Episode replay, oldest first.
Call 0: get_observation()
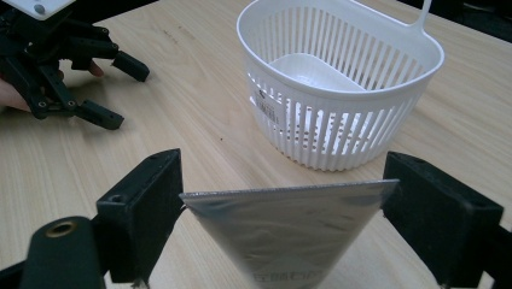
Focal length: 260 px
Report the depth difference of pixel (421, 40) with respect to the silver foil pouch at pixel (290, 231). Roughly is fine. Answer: 12 centimeters
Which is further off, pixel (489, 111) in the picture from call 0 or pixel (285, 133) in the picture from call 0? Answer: Pixel (489, 111) in the picture from call 0
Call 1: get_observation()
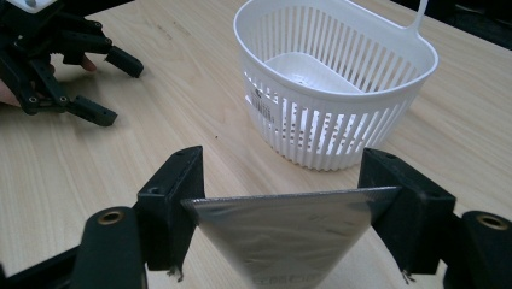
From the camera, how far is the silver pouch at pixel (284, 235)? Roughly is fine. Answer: 7 centimeters
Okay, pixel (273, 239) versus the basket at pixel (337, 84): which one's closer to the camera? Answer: Pixel (273, 239)
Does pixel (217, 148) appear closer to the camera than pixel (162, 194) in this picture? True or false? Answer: False
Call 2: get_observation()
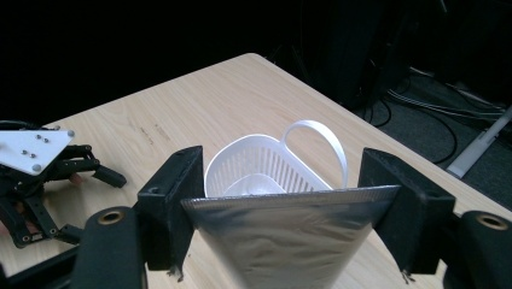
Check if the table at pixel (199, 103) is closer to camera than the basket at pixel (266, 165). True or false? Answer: False
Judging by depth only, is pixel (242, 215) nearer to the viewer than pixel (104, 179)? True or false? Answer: True
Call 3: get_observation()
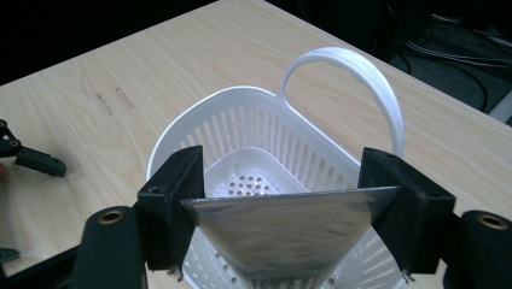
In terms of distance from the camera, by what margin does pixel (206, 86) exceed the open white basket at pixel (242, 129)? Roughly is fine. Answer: 12 centimeters
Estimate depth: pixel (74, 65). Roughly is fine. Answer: 39 centimeters
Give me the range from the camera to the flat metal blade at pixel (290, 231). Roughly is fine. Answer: 7 centimeters
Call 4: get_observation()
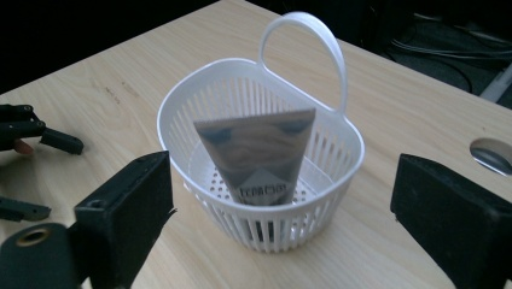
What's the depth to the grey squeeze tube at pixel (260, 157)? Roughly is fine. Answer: 15 centimeters
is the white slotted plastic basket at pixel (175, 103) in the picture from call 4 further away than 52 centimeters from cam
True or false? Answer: False
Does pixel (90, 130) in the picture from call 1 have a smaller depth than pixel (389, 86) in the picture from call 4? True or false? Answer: True
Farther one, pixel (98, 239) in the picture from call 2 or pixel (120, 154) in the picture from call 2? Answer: Pixel (120, 154) in the picture from call 2
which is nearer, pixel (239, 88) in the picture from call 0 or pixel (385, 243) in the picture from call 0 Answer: Pixel (385, 243) in the picture from call 0
